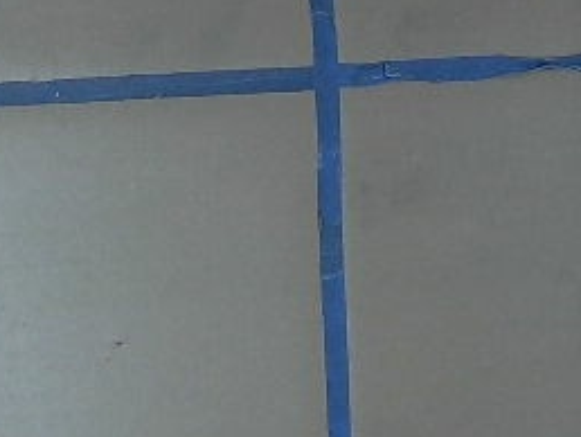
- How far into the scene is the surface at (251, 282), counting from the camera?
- Roughly 44.8 centimetres from the viewpoint.
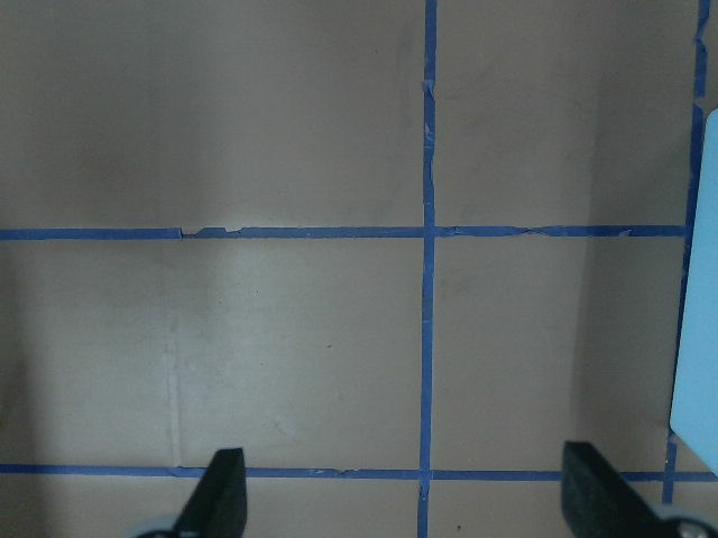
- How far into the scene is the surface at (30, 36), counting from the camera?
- Roughly 47.0 centimetres from the viewpoint.
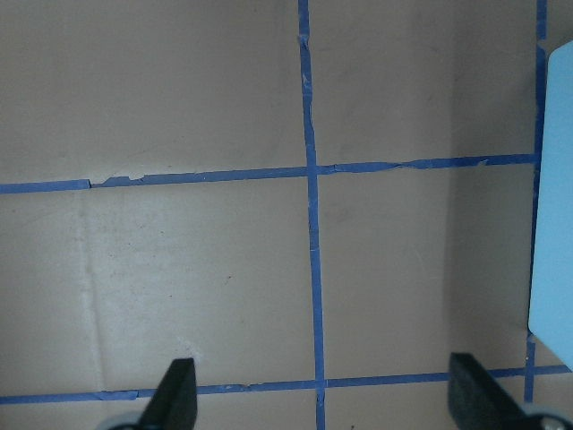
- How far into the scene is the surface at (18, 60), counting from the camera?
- Roughly 41.4 centimetres from the viewpoint.
